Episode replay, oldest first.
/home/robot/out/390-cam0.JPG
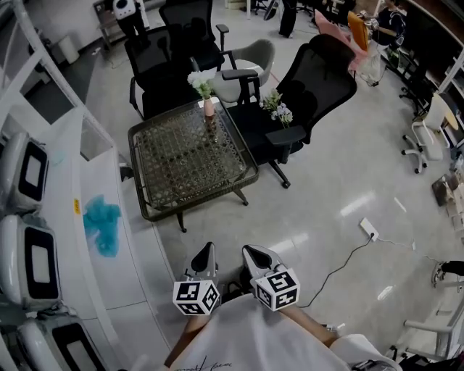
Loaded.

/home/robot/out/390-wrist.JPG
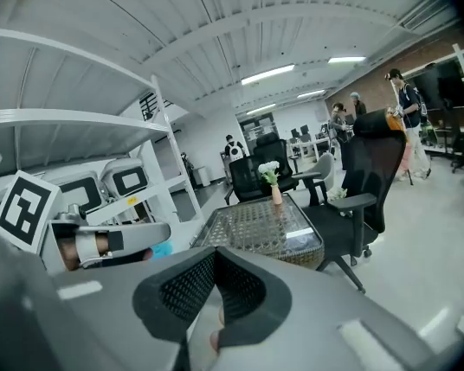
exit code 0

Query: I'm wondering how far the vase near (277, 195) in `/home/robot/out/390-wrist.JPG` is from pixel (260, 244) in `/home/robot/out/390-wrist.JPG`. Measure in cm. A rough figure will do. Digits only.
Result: 39
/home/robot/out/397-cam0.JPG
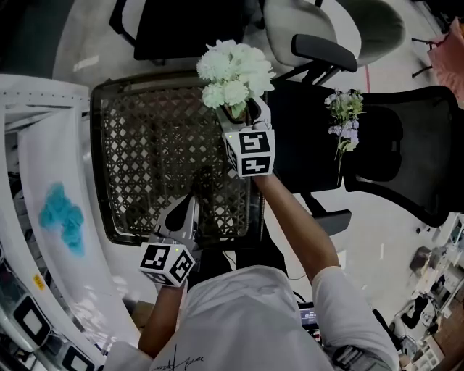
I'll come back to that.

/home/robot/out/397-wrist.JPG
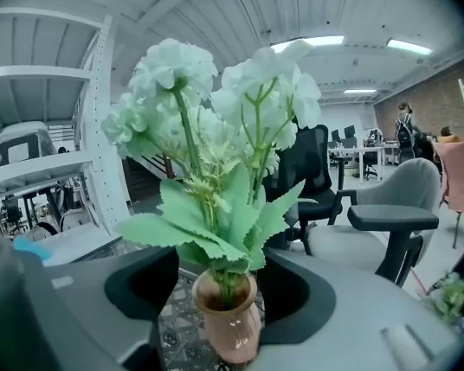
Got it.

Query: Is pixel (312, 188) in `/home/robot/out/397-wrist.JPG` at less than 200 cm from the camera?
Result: Yes.
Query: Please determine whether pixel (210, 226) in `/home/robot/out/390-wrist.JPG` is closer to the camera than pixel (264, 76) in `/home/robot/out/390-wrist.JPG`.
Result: Yes.
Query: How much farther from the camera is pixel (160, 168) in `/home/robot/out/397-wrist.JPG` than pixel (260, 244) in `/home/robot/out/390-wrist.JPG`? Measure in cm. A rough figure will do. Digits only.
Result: 364
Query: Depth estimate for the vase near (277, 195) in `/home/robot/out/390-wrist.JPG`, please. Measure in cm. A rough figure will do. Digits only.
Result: 86
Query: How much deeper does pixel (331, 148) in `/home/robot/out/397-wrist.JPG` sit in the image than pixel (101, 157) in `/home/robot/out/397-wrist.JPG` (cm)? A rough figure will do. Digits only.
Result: 328
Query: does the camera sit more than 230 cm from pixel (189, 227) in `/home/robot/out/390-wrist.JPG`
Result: No.
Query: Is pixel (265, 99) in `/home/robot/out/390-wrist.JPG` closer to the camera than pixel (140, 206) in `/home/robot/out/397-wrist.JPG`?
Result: No.
